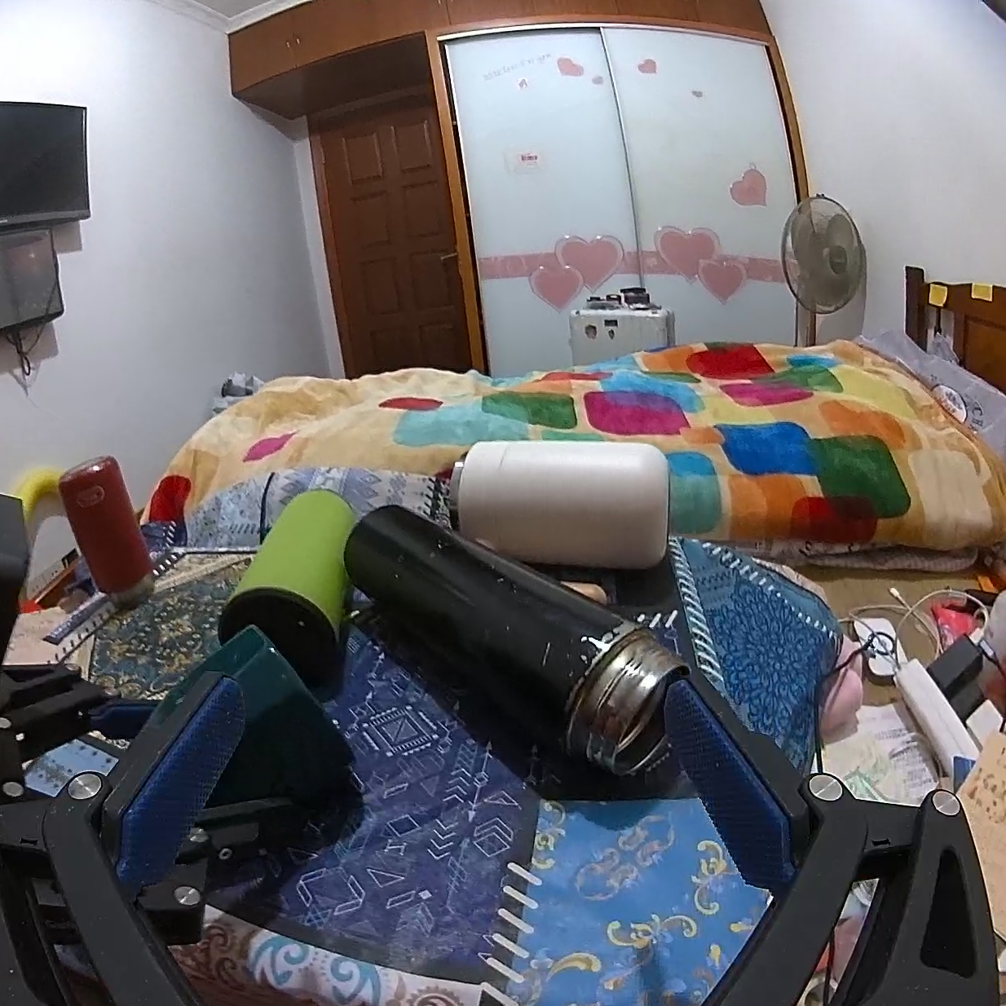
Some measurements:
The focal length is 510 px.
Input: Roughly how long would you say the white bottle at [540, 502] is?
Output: 5.3 in
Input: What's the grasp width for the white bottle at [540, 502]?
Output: 3.0 in
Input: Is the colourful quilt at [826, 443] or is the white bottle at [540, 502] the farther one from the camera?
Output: the colourful quilt
